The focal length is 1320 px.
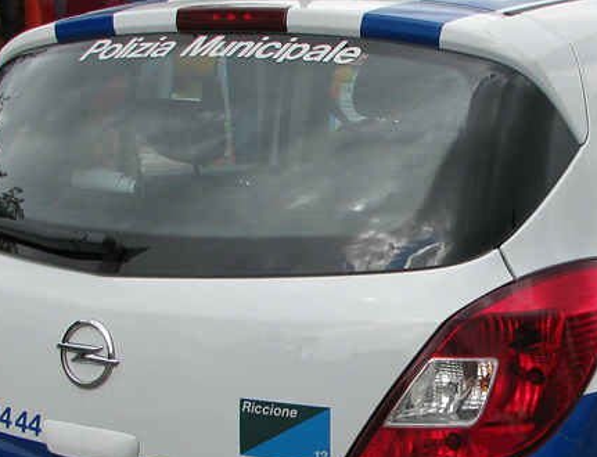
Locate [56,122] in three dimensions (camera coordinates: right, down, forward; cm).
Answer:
(-50, -22, 285)

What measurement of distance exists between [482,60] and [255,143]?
46 centimetres

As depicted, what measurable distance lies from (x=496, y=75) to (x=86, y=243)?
32.7 inches

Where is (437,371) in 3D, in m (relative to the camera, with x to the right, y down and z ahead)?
(0.23, 0.24, 2.21)

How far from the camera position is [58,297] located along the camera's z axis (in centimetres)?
250

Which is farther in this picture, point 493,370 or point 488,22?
point 488,22

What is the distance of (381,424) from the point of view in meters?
2.21

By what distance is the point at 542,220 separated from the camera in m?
2.36

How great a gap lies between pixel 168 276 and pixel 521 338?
2.12 ft

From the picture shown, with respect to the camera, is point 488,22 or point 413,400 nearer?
point 413,400

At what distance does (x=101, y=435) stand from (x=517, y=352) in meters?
0.77

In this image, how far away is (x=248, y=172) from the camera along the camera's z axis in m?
2.51

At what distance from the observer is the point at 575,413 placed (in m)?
2.23

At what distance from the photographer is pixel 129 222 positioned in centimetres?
254

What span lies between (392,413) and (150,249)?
569 millimetres

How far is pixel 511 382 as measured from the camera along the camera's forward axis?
2.21 metres

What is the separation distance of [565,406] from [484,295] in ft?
0.78

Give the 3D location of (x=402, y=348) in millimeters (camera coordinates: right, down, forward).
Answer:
(174, 200, 2211)

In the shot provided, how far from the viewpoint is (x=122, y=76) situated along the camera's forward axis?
2.83 m

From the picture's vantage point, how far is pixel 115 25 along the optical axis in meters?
2.94
